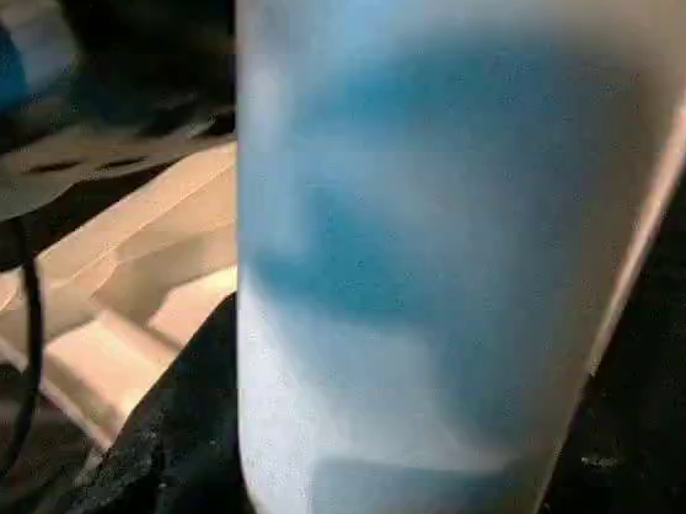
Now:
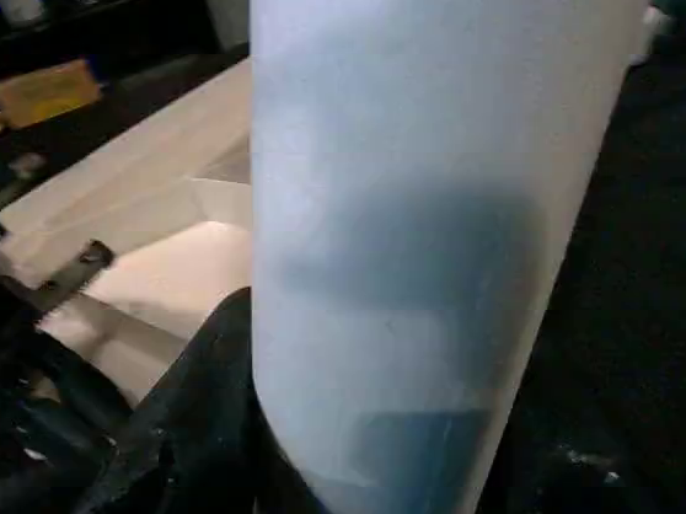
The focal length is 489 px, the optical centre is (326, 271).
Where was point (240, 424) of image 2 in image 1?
on the gripper
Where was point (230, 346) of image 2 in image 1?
on the gripper
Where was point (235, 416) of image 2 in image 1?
on the gripper
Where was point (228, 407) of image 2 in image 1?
on the gripper
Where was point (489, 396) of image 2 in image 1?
on the gripper
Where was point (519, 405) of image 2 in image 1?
on the gripper
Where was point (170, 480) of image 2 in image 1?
on the gripper
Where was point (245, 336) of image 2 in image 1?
on the gripper
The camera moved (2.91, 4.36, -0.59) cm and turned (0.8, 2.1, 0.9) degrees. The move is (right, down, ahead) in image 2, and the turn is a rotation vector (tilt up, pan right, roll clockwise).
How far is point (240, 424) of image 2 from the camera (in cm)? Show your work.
Match in image 1: it moves with the camera, so can't triangulate
Depth ~ 6.9 cm
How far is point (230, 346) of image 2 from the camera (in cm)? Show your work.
Match in image 1: it moves with the camera, so can't triangulate
Depth ~ 7.9 cm
